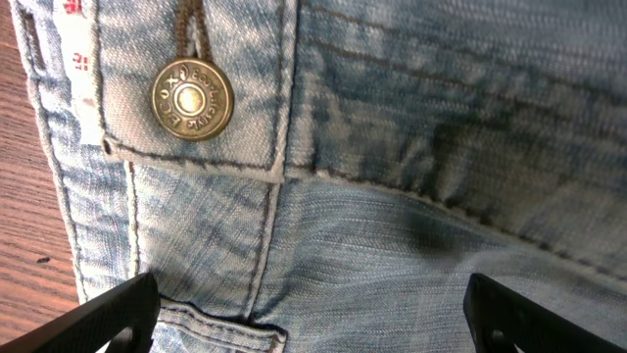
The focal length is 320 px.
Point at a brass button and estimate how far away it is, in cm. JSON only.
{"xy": [192, 91], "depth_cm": 8.1}
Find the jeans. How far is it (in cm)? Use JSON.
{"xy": [412, 165], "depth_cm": 9.1}
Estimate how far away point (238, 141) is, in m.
0.087
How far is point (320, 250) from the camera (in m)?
0.103
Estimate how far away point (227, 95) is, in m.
0.082
